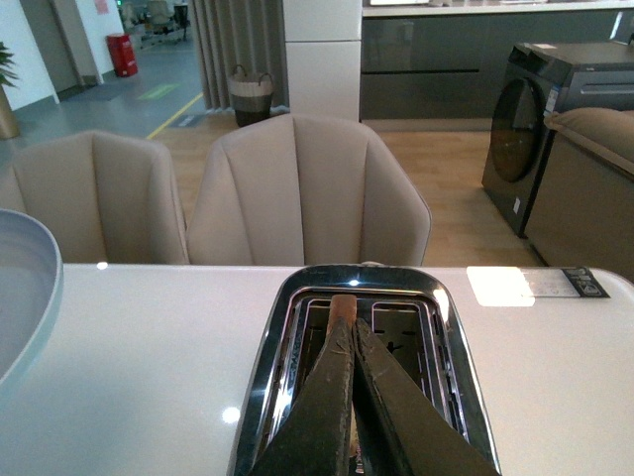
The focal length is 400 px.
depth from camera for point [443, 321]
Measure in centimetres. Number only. 31.0
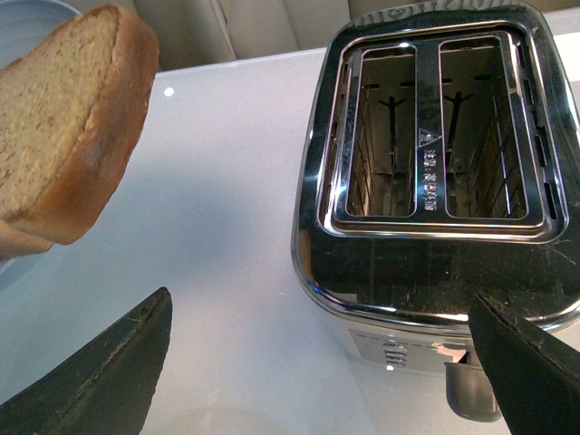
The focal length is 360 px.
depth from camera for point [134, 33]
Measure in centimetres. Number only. 13.4
